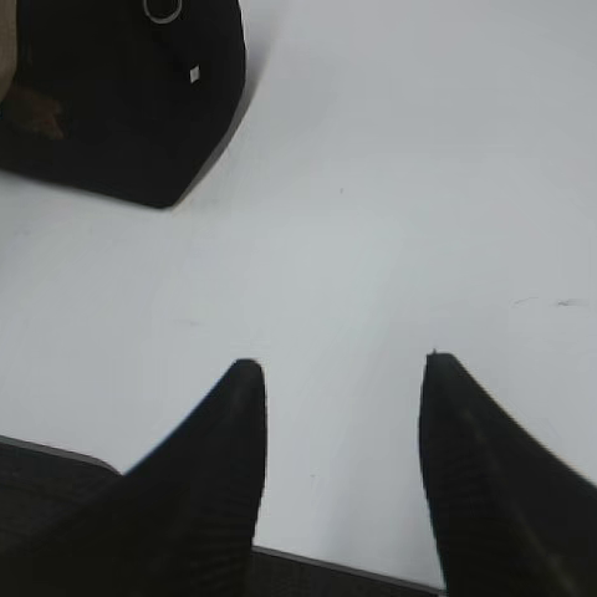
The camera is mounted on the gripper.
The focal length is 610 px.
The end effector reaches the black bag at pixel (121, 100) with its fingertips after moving 13.8cm left, 1.3cm up and 30.8cm forward.
